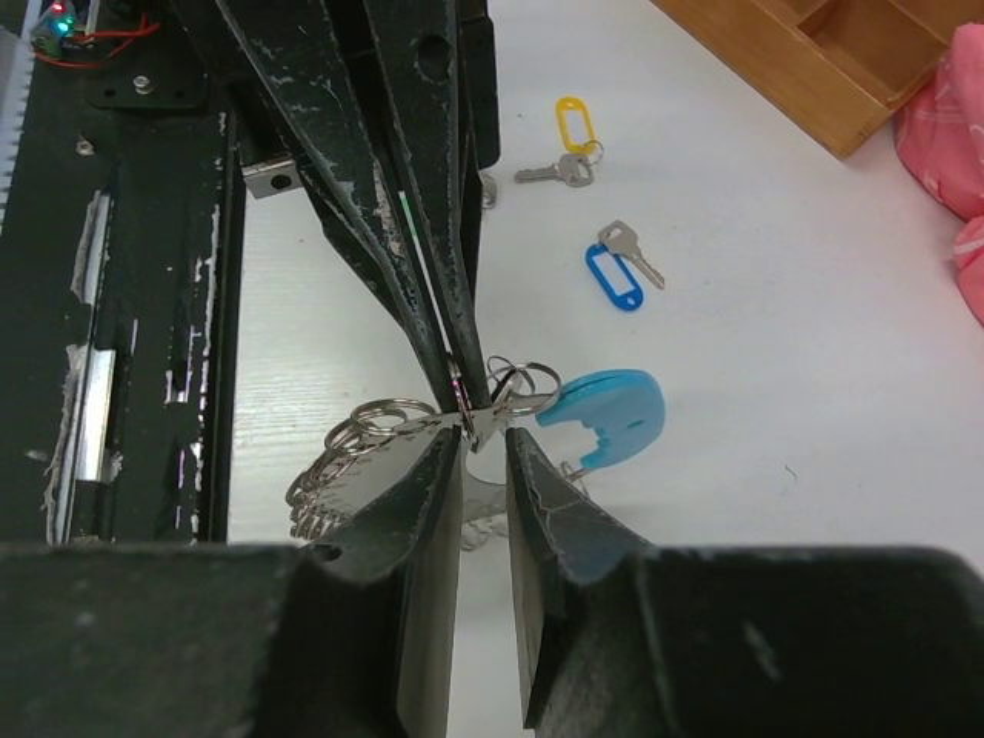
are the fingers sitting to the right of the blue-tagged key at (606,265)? no
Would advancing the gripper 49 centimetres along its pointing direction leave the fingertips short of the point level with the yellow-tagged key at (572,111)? no
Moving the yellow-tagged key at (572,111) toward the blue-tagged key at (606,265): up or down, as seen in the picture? down
